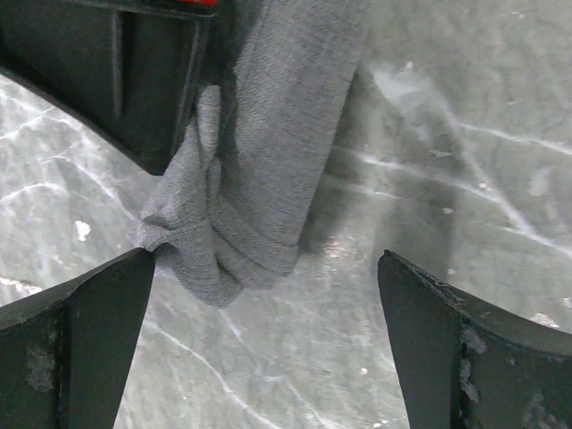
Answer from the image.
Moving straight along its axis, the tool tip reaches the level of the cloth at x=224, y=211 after 1.9cm.
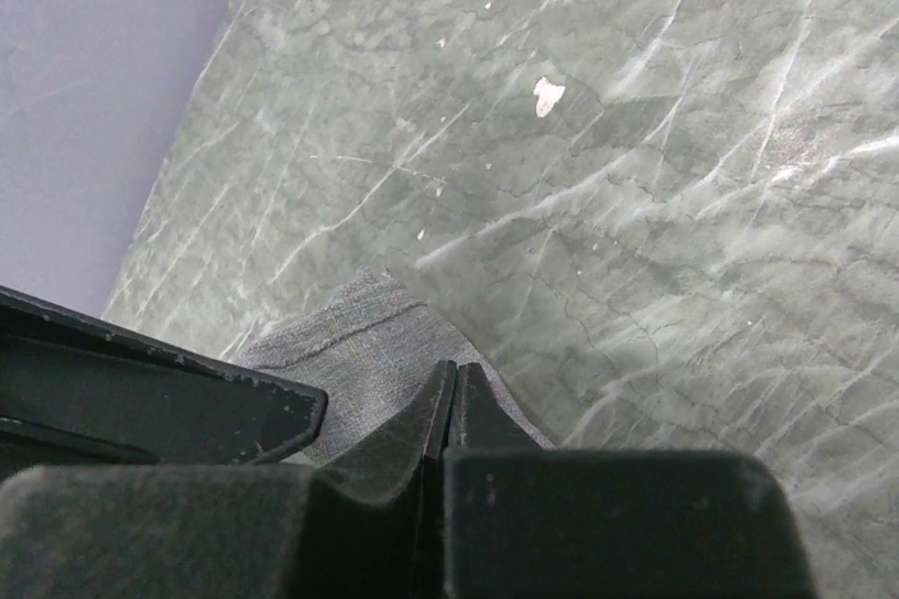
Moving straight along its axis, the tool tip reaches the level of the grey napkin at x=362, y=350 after 2.1cm.
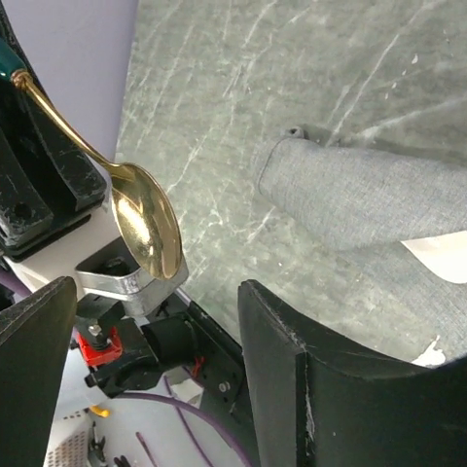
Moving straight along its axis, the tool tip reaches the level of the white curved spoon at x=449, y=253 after 8.5cm.
